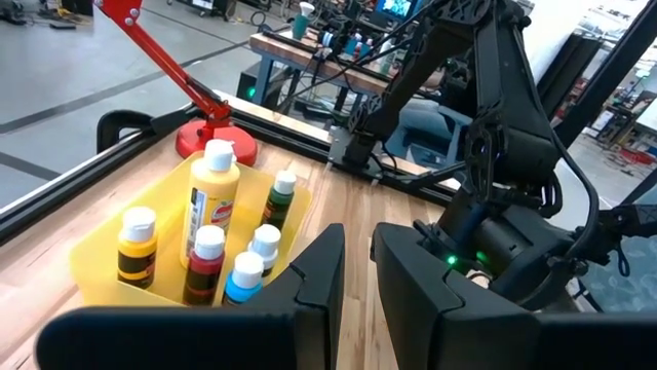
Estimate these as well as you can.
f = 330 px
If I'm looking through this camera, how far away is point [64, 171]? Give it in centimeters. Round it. 159
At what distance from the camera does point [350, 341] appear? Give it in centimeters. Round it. 39
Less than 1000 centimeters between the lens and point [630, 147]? Yes
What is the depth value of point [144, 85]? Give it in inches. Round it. 103
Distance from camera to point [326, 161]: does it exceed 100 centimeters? No
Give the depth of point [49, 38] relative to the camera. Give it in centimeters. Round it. 276
